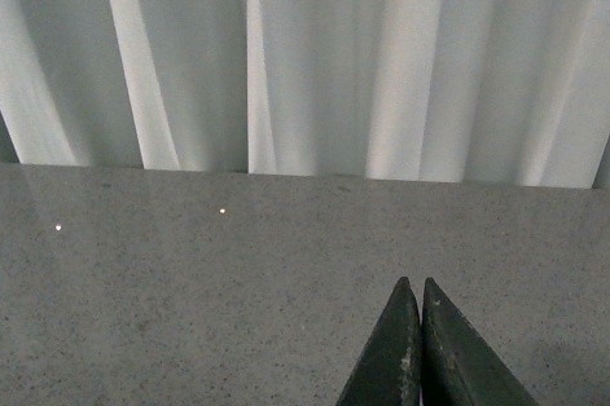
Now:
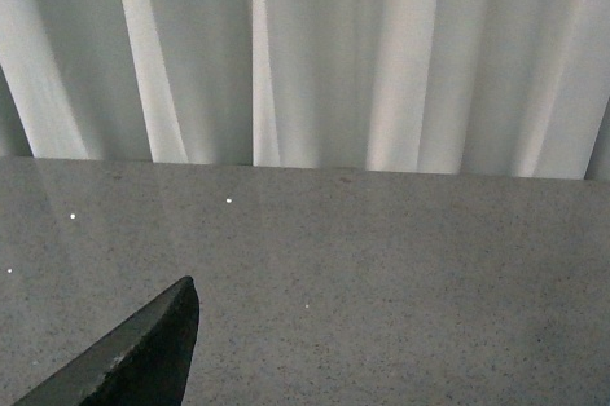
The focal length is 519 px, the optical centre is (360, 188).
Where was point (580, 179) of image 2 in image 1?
[589, 188]
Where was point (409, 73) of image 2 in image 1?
[411, 78]
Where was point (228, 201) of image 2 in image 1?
[222, 211]
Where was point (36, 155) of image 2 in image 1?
[22, 161]
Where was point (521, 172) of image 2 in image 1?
[527, 181]
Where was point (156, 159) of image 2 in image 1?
[146, 166]
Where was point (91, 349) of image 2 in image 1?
on the gripper
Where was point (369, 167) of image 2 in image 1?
[369, 175]
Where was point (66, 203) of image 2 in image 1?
[52, 213]
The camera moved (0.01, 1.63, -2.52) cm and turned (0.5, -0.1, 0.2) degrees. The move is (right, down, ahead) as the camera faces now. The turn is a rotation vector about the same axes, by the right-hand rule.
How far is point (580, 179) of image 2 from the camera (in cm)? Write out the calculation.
In image 1: (589, 188)
Lens distortion: small
Without the rotation = (589, 188) rotated by (-0.5, 0.1, -0.2) degrees = (590, 192)
Parallax in y = 192 - 179 = 13 px
Pixels from centre = 192 - 188 = 4 px
Depth = (focal length * move down - pixels from centre * move ahead) / parallax = (519 * 1.63 - 4 * (-2.52)) / 13 = (845.97 - (-10.08)) / 13 = 856.05 / 13 = 65.8 cm
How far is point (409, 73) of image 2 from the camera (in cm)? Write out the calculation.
In image 1: (411, 78)
Lens distortion: small
Without the rotation = (411, 78) rotated by (-0.5, 0.1, -0.2) degrees = (411, 83)
Parallax in y = 83 - 73 = 10 px
Pixels from centre = 83 - 188 = -105 px
Depth = (focal length * move down - pixels from centre * move ahead) / parallax = (519 * 1.63 - (-105) * (-2.52)) / 10 = (845.97 - 264.6) / 10 = 581.37 / 10 = 58.1 cm
